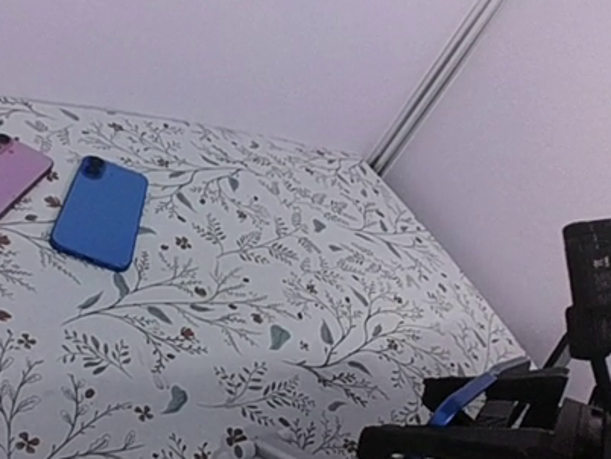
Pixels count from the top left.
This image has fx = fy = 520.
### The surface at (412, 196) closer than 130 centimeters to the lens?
Yes

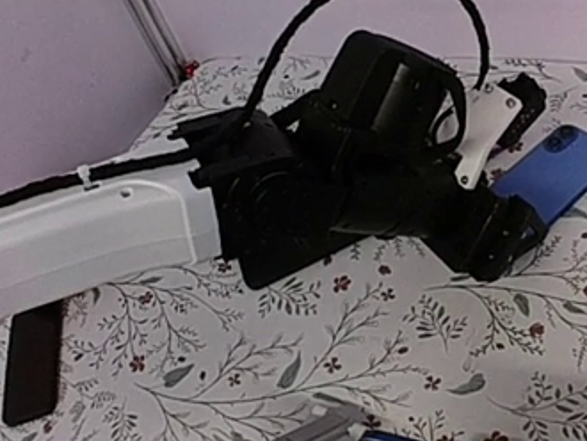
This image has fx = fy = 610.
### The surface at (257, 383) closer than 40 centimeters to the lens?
No

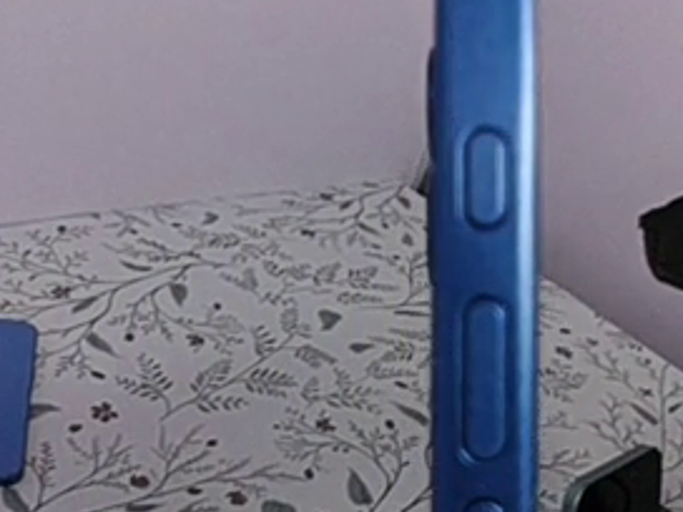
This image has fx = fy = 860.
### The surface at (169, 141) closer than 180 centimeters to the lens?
Yes

